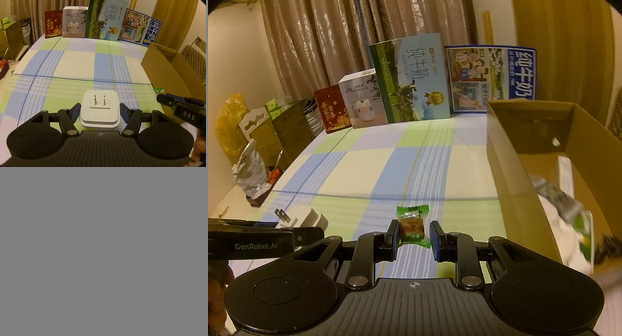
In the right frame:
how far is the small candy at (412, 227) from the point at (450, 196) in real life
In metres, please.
0.215
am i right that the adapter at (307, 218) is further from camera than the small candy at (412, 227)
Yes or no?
yes
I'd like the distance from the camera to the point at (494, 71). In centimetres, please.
47.2
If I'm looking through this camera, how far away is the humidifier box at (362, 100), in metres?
0.568
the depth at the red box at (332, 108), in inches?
23.8
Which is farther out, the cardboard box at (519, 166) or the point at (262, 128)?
point at (262, 128)
